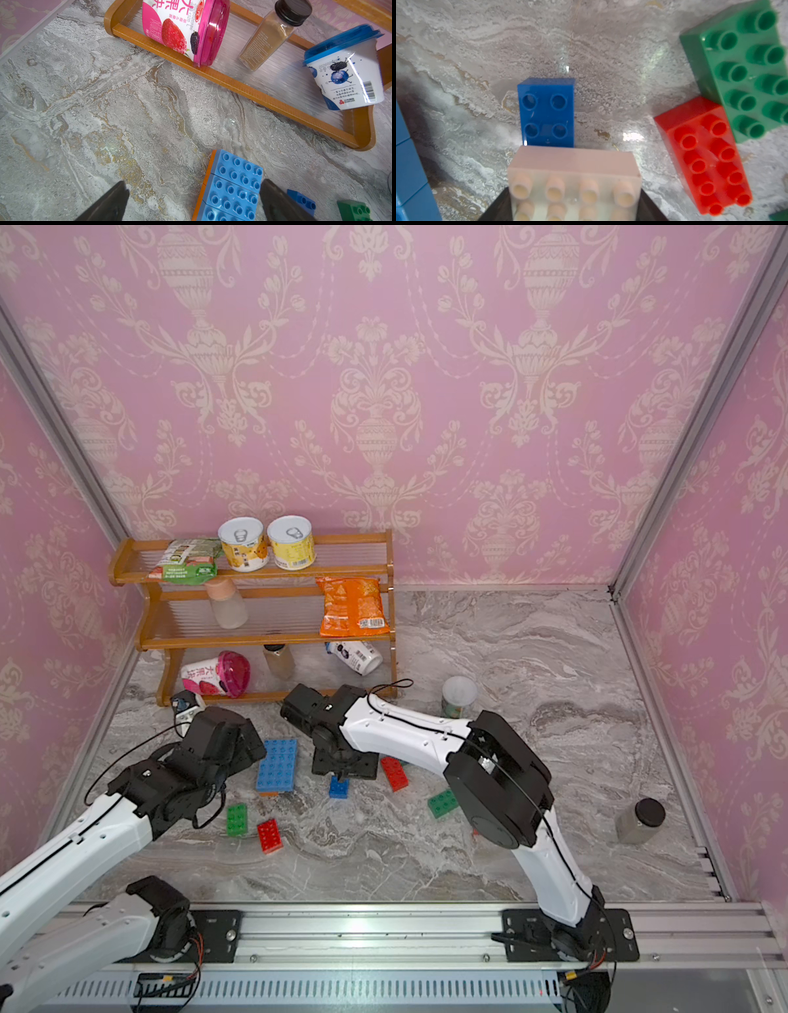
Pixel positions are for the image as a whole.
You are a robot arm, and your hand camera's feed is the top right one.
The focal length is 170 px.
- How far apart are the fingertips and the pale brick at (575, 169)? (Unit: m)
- Around 0.023 meters
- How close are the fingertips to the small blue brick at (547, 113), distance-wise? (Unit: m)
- Around 0.045 meters
